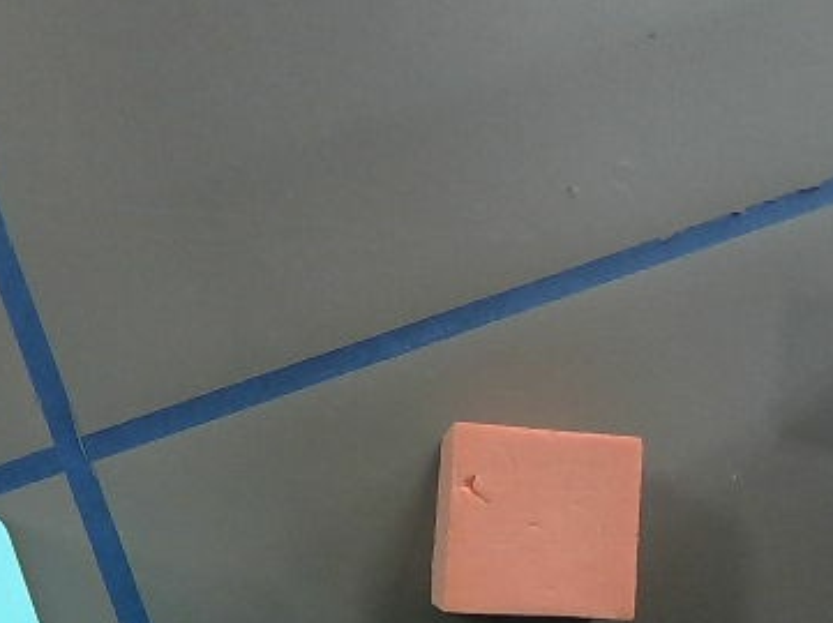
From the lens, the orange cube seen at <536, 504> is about 0.344 meters away.
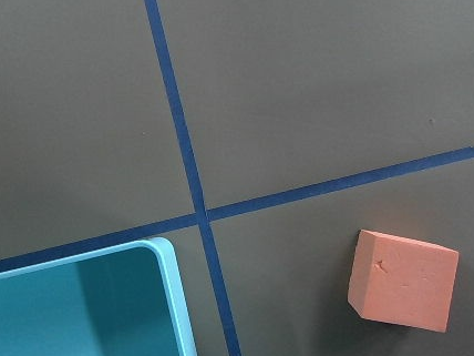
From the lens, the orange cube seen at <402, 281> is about 0.372 meters away.
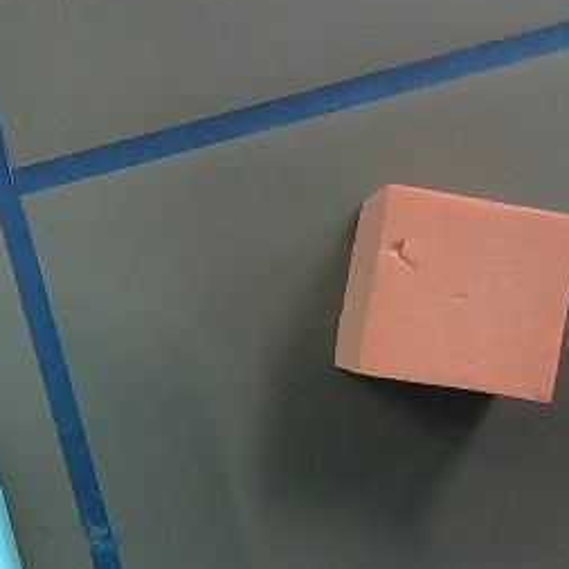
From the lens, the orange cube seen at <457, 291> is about 0.329 meters away.
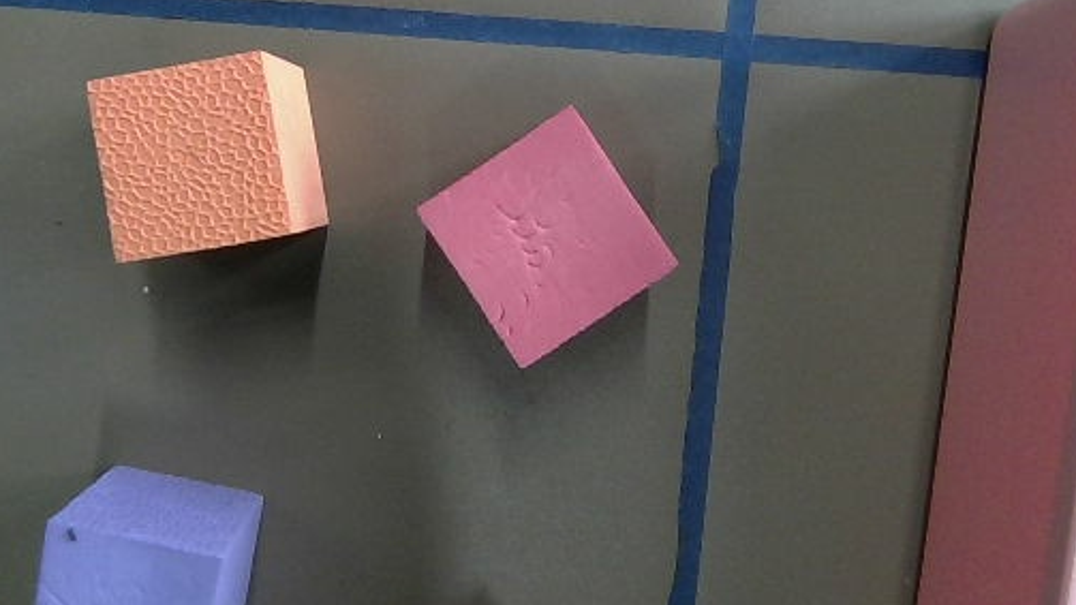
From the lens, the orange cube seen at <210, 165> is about 0.318 meters away.
